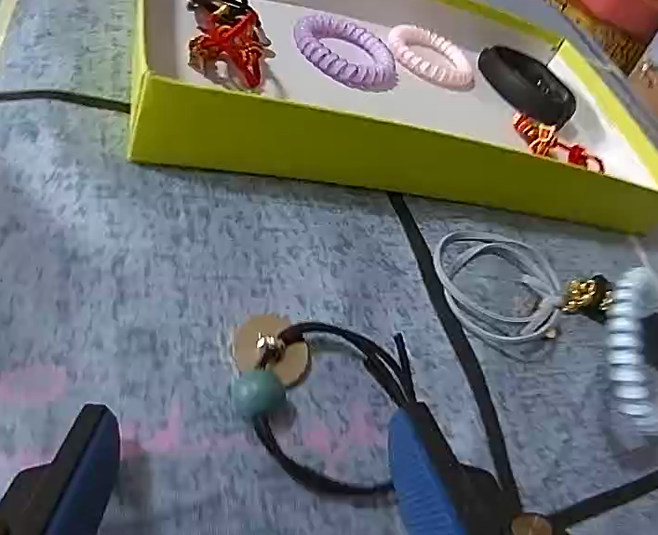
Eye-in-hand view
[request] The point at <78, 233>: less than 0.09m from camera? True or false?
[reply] false
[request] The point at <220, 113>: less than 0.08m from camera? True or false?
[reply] false
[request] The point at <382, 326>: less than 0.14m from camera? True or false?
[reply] false
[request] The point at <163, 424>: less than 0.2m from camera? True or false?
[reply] true
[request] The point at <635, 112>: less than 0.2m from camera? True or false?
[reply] false
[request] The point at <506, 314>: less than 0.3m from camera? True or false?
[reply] true
